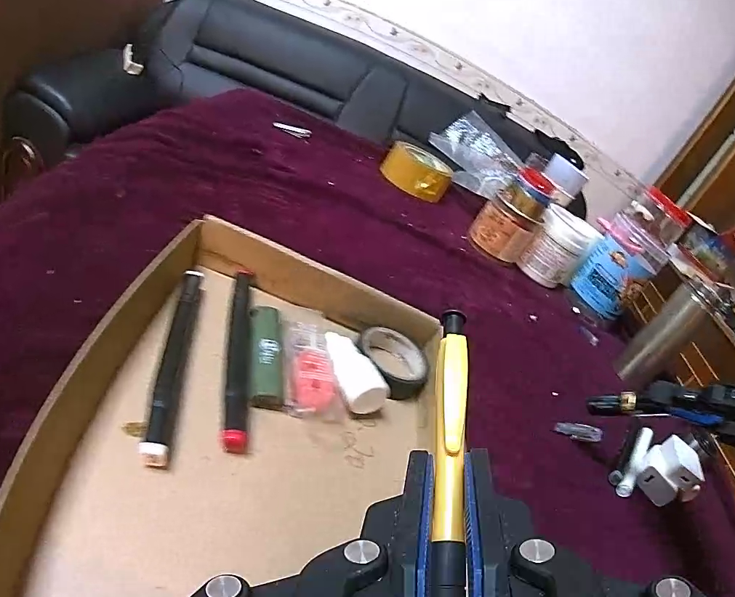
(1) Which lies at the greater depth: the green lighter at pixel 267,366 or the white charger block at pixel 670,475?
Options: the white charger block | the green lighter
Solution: the white charger block
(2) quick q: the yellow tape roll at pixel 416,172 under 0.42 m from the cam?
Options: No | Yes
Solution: No
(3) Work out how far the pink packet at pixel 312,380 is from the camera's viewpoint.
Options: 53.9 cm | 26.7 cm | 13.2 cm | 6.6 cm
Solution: 26.7 cm
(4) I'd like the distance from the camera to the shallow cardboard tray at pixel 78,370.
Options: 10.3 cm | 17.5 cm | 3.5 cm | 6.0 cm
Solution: 17.5 cm
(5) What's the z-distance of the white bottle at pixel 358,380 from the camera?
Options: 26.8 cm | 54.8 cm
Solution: 26.8 cm
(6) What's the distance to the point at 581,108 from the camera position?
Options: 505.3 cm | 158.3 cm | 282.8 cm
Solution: 158.3 cm
